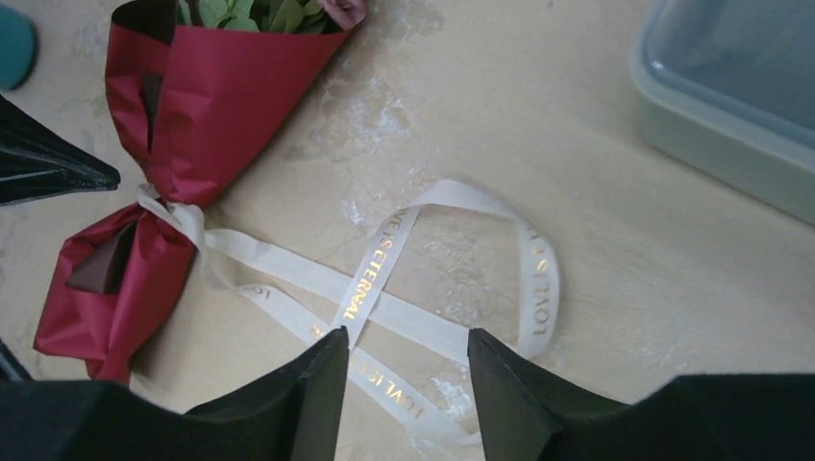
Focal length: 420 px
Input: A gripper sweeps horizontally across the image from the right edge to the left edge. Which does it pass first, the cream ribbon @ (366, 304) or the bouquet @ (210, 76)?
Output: The cream ribbon
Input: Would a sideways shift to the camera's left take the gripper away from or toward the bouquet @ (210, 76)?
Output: Toward
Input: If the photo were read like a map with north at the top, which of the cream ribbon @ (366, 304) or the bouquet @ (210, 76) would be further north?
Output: The bouquet
